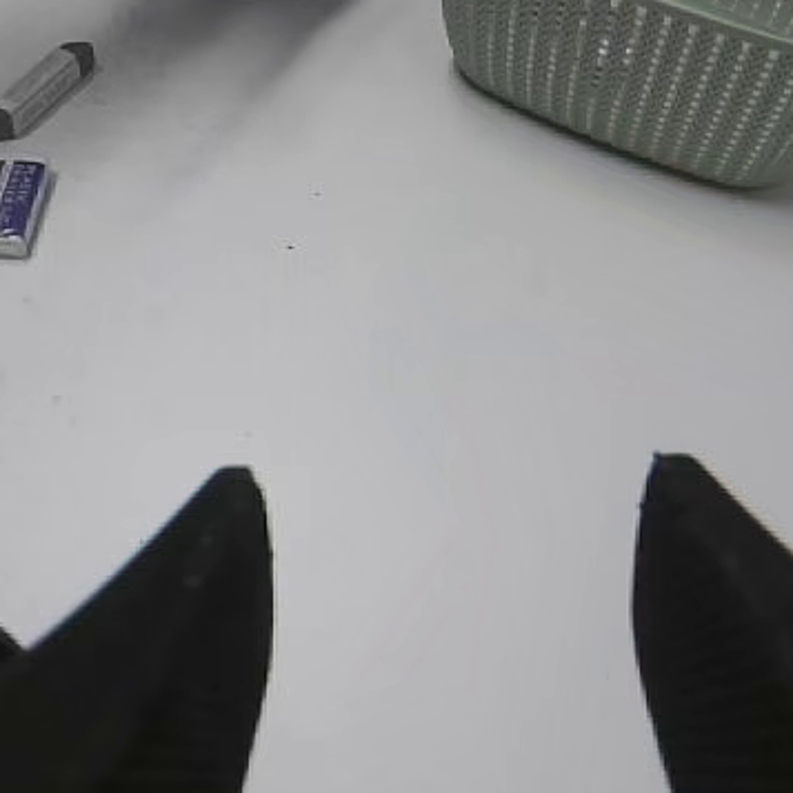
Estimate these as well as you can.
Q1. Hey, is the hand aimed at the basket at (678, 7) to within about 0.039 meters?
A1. Nope.

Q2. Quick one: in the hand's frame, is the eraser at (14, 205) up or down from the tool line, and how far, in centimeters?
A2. It's 6.5 centimeters down in the gripper's frame.

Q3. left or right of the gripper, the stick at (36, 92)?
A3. Left, I think.

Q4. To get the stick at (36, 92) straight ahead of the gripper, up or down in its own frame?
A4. It's down.

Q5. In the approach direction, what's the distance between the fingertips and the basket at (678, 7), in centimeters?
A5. I'd say 33.7 centimeters.

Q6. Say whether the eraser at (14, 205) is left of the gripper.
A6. Yep.

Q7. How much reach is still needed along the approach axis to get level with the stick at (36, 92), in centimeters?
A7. Around 37.6 centimeters to go.

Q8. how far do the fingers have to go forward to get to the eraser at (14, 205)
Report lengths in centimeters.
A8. About 31.9 centimeters along the axis.

